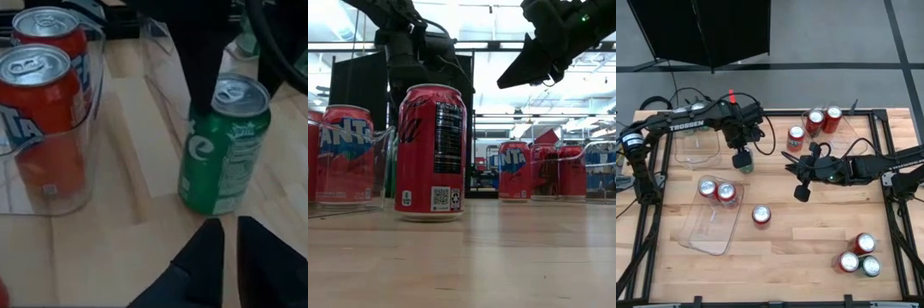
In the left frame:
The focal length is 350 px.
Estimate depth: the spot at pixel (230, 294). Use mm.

91 millimetres

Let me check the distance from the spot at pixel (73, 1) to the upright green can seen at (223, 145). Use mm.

386 millimetres

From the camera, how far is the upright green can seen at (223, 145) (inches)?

10 inches

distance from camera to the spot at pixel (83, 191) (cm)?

35 centimetres

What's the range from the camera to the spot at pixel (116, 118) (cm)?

43 centimetres

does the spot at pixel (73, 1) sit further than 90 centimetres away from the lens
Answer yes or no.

no

